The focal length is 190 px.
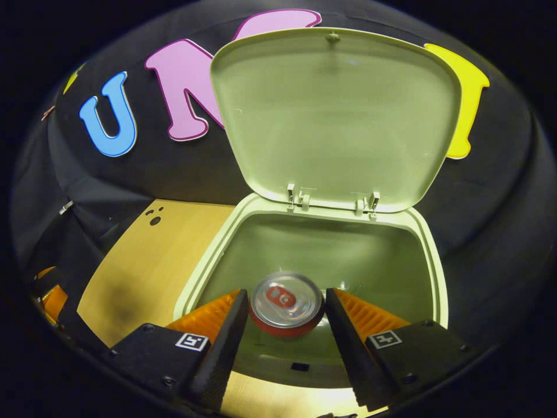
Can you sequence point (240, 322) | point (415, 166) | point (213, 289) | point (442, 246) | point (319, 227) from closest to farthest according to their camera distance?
point (240, 322)
point (415, 166)
point (213, 289)
point (319, 227)
point (442, 246)

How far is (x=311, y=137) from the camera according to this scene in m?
0.146

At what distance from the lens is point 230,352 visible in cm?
7.2

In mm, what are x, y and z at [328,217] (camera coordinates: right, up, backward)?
(54, -11, -199)

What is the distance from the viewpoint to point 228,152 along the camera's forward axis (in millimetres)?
385

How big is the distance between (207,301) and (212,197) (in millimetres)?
504

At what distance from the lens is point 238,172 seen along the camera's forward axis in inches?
17.51

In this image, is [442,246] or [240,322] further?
[442,246]

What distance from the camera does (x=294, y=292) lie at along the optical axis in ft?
0.400

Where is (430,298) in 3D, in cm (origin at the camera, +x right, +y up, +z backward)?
(11.8, -7.8, -9.1)

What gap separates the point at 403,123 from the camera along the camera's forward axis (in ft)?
0.337

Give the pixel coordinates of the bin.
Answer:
[314,255]

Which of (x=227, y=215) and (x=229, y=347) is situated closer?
(x=229, y=347)

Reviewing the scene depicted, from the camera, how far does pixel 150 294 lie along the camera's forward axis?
378mm

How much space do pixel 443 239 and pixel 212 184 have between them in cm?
78.9

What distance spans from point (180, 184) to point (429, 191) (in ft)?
2.381

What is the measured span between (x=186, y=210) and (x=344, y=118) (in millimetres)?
687

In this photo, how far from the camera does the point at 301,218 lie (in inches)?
8.70
